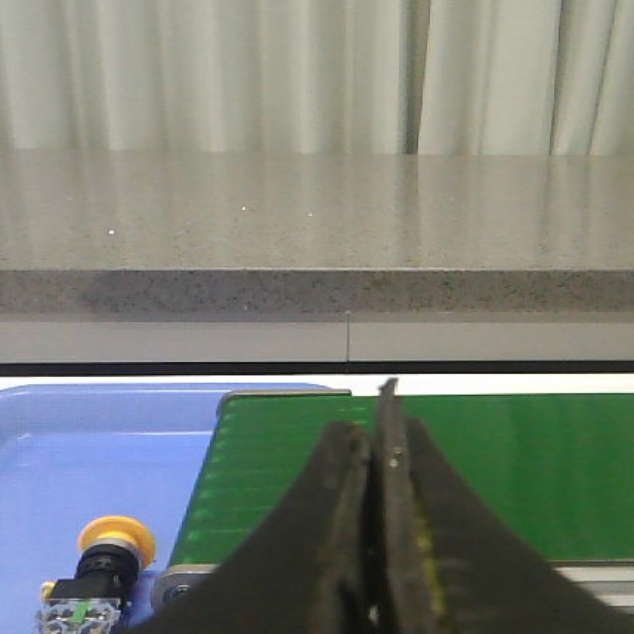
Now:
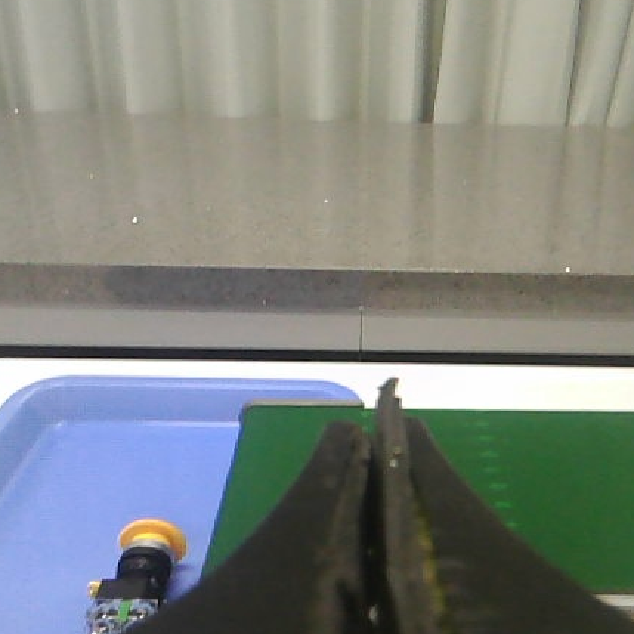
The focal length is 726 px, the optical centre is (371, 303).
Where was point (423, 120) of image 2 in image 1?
[407, 152]
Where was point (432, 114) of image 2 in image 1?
[416, 148]
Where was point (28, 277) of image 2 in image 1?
out of view
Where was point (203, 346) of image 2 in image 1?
[181, 358]
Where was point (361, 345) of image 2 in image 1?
[347, 355]
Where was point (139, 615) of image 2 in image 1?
[98, 616]
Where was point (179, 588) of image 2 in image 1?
[144, 588]
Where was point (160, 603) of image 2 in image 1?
[123, 603]
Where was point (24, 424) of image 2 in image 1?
out of view
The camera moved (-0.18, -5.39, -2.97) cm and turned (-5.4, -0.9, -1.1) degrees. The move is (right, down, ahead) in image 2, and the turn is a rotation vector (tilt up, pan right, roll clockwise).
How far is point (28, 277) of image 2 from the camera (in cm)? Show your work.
In image 1: out of view, so can't triangulate
Estimated depth ≈ 61.6 cm
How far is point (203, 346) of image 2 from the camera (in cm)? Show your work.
In image 1: (181, 358)
Lens distortion: small
Without the rotation = (181, 358) rotated by (5.4, 0.9, 1.1) degrees = (193, 286)
Parallax in y = 286 - 346 = -60 px
Pixels from centre = 286 - 303 = -17 px
Depth = (focal length × move down - pixels from centre × move ahead) / parallax = (726 × (-5.39) - (-17) × (-2.97)) / (-60) = (-3913.14 - 50.49) / (-60) = -3963.63 / (-60) = 66.1 cm
